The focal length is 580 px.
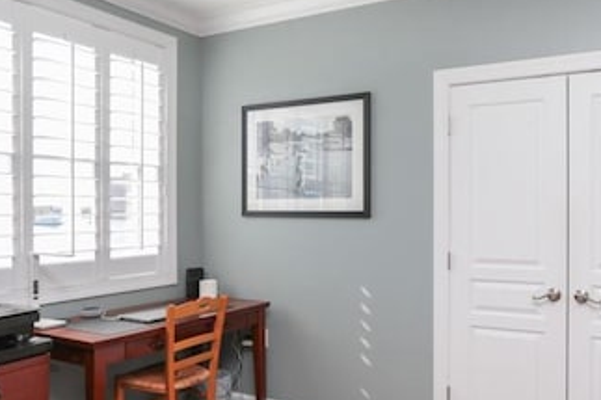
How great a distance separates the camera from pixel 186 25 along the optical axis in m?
4.12

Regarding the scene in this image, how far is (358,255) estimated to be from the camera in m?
3.47

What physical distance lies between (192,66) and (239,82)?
384 millimetres

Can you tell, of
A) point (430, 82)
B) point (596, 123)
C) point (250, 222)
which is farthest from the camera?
point (250, 222)

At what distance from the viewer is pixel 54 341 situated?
288cm

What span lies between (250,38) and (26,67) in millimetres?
1374

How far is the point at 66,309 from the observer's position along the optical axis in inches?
133

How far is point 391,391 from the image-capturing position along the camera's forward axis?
3.32 metres

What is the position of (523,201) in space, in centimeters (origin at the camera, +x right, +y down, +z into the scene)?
(116, 1, 288)

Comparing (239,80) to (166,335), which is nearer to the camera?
(166,335)

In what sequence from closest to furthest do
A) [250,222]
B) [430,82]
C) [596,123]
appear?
1. [596,123]
2. [430,82]
3. [250,222]

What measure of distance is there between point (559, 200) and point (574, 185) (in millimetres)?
102

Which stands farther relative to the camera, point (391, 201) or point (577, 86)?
point (391, 201)

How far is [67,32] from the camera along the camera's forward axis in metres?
3.40

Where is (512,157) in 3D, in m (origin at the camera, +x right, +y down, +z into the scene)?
(1.11, -0.22, 2.91)

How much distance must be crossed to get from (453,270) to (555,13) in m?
1.43

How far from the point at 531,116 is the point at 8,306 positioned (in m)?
2.64

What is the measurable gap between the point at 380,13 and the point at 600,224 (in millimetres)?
1716

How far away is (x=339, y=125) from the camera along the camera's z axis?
11.6 ft

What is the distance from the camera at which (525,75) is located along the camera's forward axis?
9.43 ft

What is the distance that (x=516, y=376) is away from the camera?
2.89m

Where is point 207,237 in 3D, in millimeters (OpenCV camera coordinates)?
(-627, 267, 4196)

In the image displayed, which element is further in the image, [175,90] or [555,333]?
[175,90]
